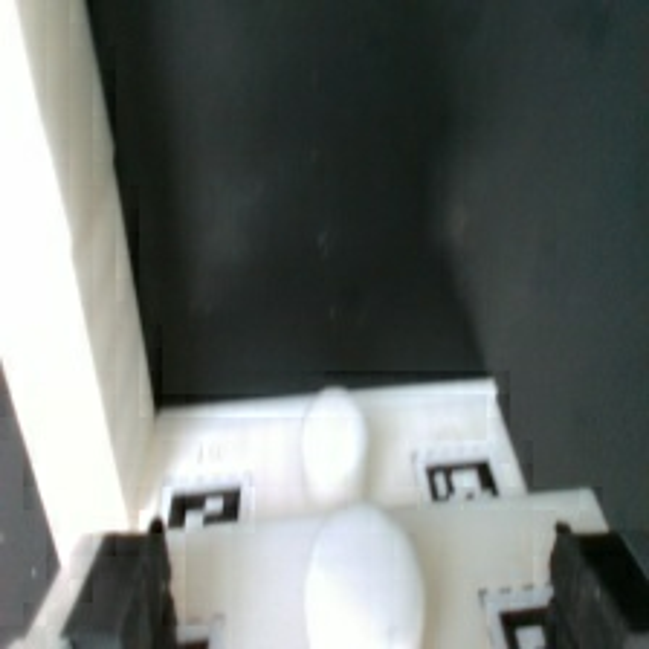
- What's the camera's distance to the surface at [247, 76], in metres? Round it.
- around 0.12 metres
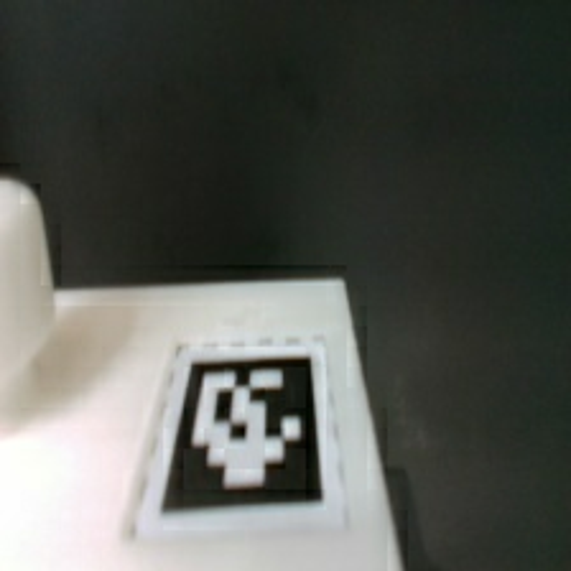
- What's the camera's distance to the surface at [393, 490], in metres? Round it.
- around 0.16 metres
